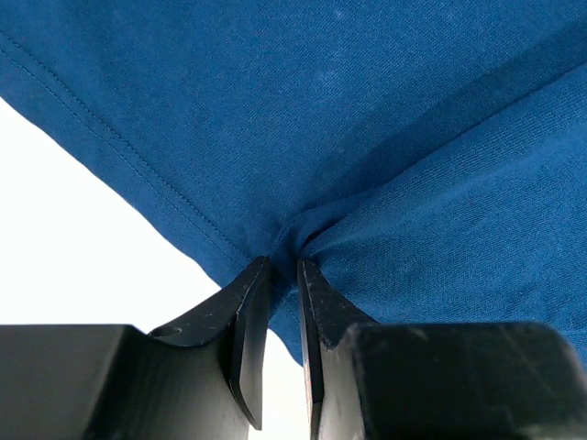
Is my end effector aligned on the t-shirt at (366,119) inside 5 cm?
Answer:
No
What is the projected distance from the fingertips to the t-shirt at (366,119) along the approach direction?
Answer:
0.018 m
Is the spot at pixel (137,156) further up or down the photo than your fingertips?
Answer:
Up
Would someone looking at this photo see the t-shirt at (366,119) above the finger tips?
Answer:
Yes
